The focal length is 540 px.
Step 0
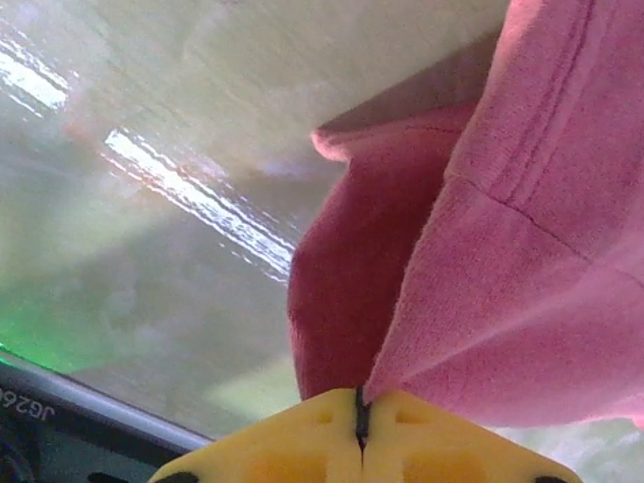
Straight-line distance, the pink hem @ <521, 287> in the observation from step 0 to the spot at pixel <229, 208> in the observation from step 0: 9.9 centimetres.
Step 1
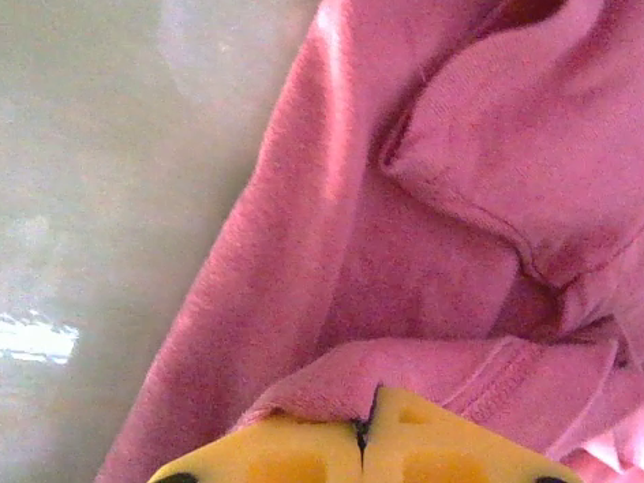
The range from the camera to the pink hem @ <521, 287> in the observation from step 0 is 17.7 centimetres.
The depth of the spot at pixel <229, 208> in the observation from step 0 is 16.2 centimetres.
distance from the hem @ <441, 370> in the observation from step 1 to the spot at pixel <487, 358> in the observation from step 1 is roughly 1.7 centimetres
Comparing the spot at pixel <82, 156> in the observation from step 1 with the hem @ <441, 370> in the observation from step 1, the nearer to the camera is the spot at pixel <82, 156> in the observation from step 1.
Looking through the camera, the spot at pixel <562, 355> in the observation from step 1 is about 16.0 centimetres away.
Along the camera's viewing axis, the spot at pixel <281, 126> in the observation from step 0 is 15.1 centimetres out.
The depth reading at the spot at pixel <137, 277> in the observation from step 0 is 17.0 centimetres.
